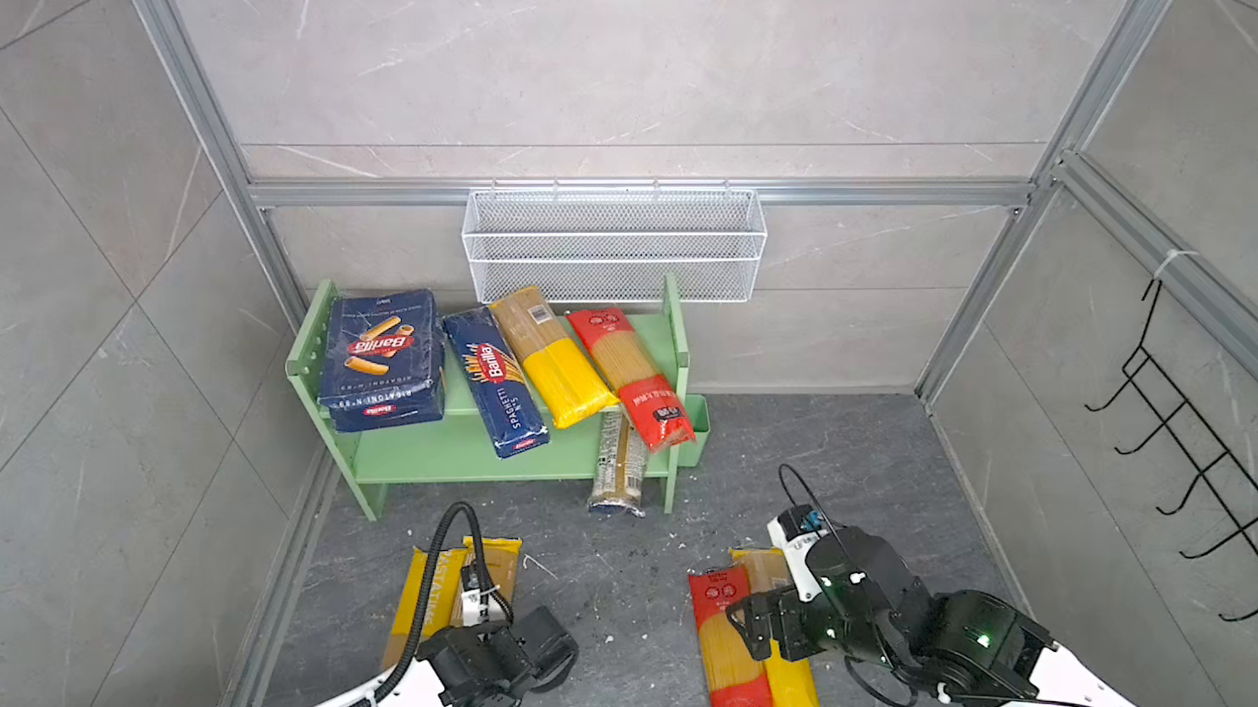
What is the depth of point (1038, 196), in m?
0.923
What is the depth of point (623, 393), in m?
0.810
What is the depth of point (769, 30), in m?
0.781
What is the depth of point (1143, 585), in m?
0.786
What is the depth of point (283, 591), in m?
0.987
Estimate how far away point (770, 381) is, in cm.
126.1
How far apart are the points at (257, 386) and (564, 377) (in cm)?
53.3
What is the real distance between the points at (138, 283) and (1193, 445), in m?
1.266
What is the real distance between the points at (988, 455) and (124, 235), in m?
1.339
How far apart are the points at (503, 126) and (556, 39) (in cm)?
13.7
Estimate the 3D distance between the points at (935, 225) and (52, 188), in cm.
116.0
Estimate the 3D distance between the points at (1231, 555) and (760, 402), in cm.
68.7
